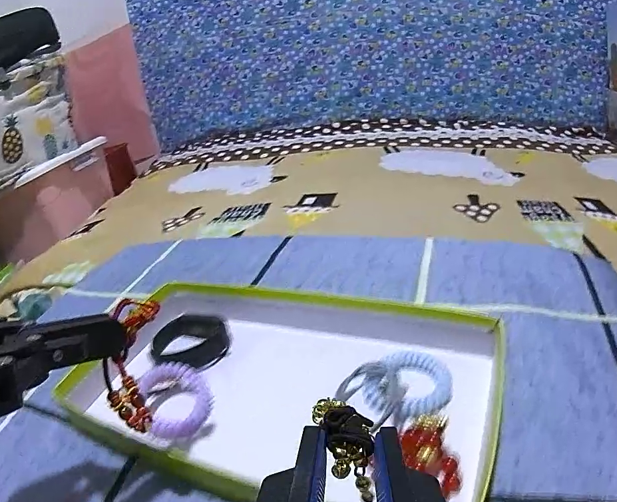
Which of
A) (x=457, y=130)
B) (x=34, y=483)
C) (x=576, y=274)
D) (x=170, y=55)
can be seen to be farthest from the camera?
(x=170, y=55)

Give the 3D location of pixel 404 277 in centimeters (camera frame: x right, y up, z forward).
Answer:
(8.5, -2.3, 35.9)

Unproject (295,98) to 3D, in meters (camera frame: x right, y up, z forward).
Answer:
(-0.053, 0.549, 1.395)

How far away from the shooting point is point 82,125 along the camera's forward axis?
1.554 m

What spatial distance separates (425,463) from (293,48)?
1405 millimetres

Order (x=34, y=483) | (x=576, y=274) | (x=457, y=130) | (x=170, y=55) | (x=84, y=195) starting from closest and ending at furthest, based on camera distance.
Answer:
(x=34, y=483)
(x=576, y=274)
(x=84, y=195)
(x=457, y=130)
(x=170, y=55)

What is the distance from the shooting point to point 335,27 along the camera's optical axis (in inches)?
49.24

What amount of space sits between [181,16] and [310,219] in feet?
3.775

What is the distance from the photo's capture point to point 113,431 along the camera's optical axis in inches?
8.11

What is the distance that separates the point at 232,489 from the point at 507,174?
0.883m

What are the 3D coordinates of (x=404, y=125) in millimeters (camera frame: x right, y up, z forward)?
(308, 432, 1313)

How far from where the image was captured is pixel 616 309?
0.273 metres

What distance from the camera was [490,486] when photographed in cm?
16.8

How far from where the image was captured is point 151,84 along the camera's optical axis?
4.794ft

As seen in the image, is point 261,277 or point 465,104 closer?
point 261,277

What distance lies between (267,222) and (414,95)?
2.861ft

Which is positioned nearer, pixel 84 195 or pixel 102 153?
pixel 84 195

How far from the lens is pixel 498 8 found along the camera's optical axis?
1.085m

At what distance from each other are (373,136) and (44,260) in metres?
0.977

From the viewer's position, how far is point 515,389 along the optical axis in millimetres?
223

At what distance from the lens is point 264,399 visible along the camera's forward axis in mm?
252

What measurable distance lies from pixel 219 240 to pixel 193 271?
0.243ft
